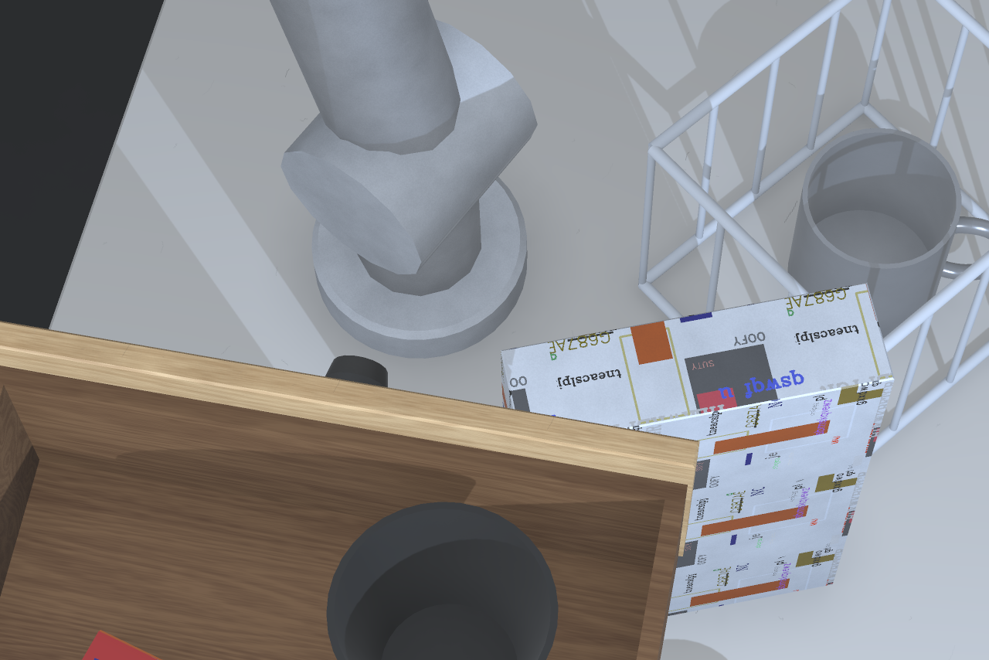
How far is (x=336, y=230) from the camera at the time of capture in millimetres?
1478

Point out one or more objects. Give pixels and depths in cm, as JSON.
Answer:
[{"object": "box", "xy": [752, 420], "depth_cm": 124.8}]

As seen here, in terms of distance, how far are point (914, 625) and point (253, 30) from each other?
565 mm

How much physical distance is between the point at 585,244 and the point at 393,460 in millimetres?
555

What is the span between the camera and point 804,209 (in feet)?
4.897

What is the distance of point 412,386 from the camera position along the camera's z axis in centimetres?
156.2

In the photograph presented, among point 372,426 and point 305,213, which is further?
point 305,213

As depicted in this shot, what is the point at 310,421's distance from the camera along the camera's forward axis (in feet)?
3.484

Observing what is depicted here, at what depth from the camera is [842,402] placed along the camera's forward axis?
49.17 inches

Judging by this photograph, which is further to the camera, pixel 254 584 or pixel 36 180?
pixel 36 180

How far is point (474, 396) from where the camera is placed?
1559mm

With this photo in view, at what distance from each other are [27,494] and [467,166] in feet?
1.249

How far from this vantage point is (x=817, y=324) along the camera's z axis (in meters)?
1.247

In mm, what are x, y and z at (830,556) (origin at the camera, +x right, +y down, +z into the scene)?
(188, 127, 1456)

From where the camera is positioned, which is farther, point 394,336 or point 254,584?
point 394,336

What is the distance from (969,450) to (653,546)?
49.1 centimetres

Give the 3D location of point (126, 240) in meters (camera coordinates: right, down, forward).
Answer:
(-0.228, -0.055, 1.607)

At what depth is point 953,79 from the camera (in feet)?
4.966
